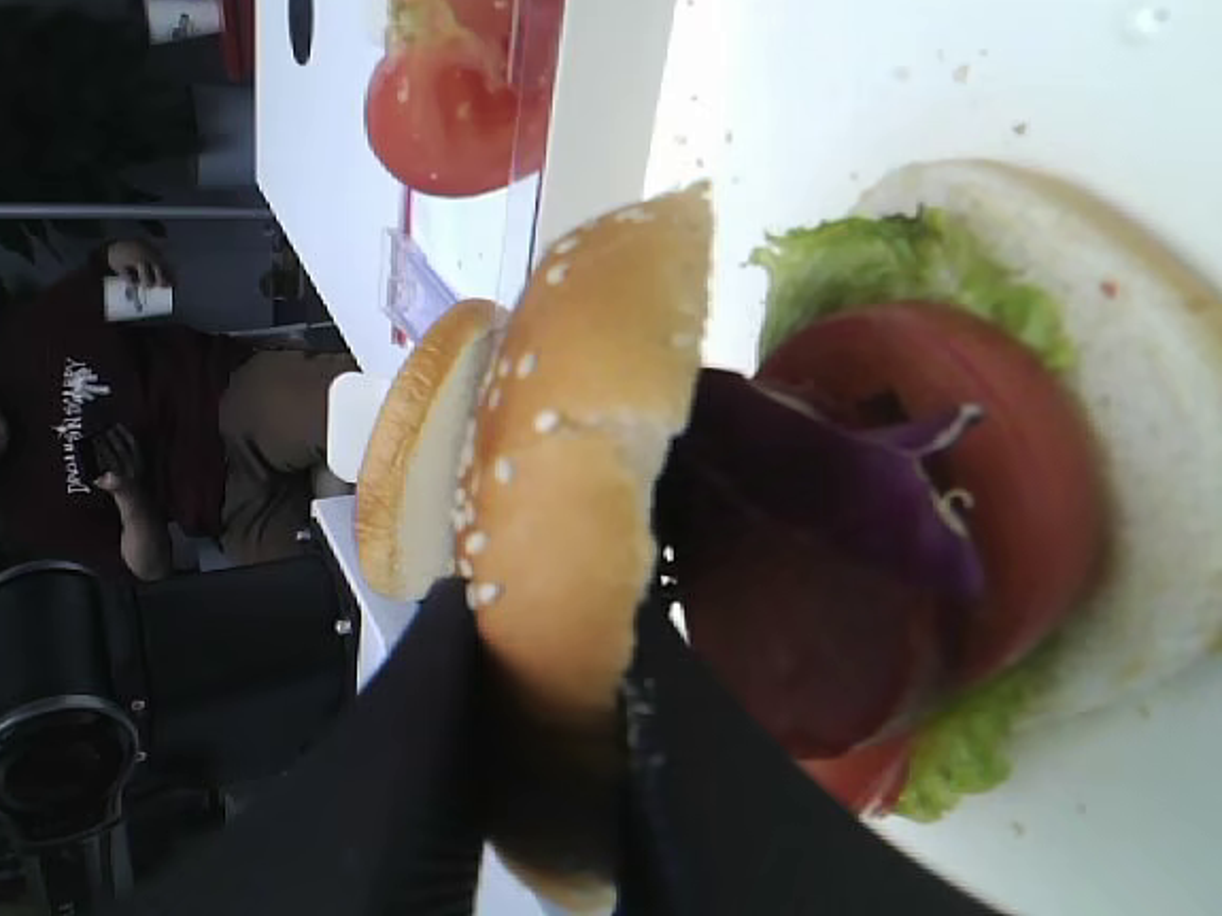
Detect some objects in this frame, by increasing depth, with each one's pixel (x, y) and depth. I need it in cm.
- red tomato slice: [1038, 521], 12.5 cm
- red tomato slice: [829, 653], 12.5 cm
- purple cabbage piece: [755, 449], 12.8 cm
- red tomato slice: [870, 778], 15.2 cm
- green lettuce leaf: [821, 270], 17.1 cm
- red tomato slice: [434, 122], 26.2 cm

